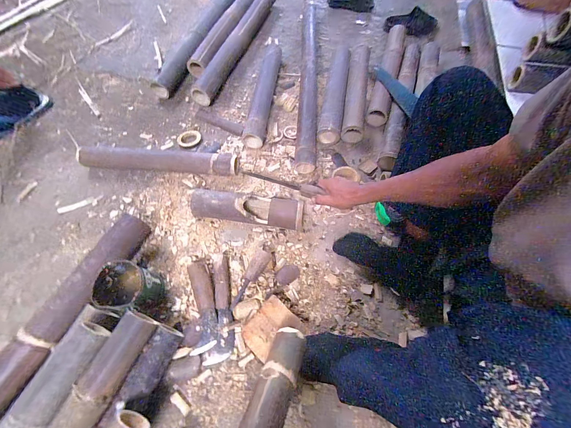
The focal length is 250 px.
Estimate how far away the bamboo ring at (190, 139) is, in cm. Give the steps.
Opposite edges: (176, 139), (201, 139)
Physical size ≈ 8.6 cm
Size in the image = 201 − 176 = 25 px
Distance = focal length × physical size ÷ size in the image = 250 × 8.6 ÷ 25 = 86.0 cm
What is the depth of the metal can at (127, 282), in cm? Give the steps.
Opposite edges: (92, 287), (164, 287)
Physical size ≈ 16.7 cm
Size in the image = 164 − 92 = 72 px
Distance = focal length × physical size ÷ size in the image = 250 × 16.7 ÷ 72 = 58.0 cm
